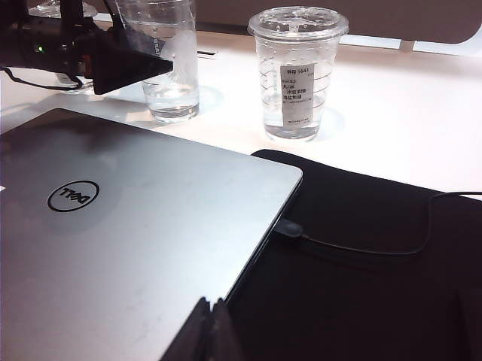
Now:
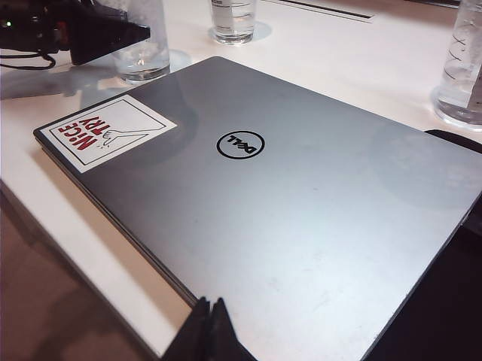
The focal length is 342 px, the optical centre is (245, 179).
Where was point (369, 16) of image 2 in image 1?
[213, 53]
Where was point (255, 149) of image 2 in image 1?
[89, 197]
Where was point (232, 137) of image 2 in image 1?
[65, 189]
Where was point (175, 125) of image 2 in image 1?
[3, 187]
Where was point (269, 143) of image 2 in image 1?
[104, 189]
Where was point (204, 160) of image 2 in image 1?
[32, 219]
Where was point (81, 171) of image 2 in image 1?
out of view
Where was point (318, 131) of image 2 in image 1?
[154, 168]
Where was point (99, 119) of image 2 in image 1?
out of view
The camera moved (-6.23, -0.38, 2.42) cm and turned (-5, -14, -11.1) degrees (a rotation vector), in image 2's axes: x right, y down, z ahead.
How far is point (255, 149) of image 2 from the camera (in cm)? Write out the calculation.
Same point in image 1: (89, 197)
Lens distortion: small
With the camera's turn undone = (89, 197) rotated by (5, 14, 11.1) degrees = (183, 146)
Shift in x = 183 - 255 = -72 px
Pixels from centre = 183 - 245 = -62 px
Depth = (focal length × move right - pixels from centre × move ahead) / shift = (342 × (-6.23) - (-62) × 2.42) / (-72) = (-2130.66 - (-150.04)) / (-72) = -1980.62 / (-72) = 27.5 cm
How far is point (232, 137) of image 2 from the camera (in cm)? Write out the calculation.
Same point in image 1: (65, 189)
Lens distortion: small
With the camera's turn undone = (65, 189) rotated by (5, 14, 11.1) degrees = (164, 135)
Shift in x = 164 - 232 = -68 px
Pixels from centre = 164 - 245 = -81 px
Depth = (focal length × move right - pixels from centre × move ahead) / shift = (342 × (-6.23) - (-81) × 2.42) / (-68) = (-2130.66 - (-196.02)) / (-68) = -1934.64 / (-68) = 28.5 cm
